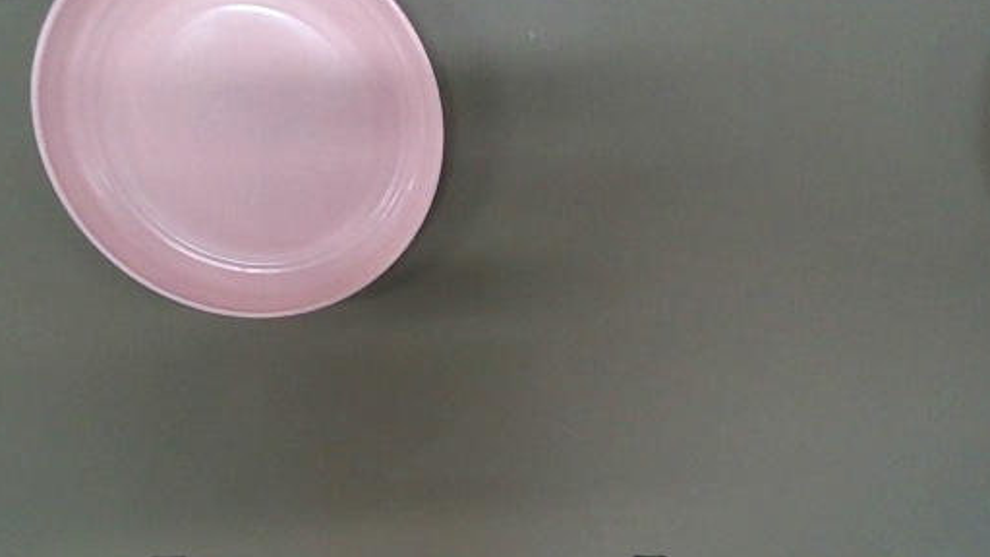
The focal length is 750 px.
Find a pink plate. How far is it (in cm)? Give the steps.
Location: (236, 103)
Opposite edges: (33, 115), (439, 115)
Size in pixels = 439 − 33 = 406 px
True size ≈ 19.7 cm
Distance = focal length × true size ÷ size in pixels = 750 × 19.7 ÷ 406 = 36.4 cm
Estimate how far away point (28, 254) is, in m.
0.412
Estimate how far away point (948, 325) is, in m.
0.456
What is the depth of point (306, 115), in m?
0.386
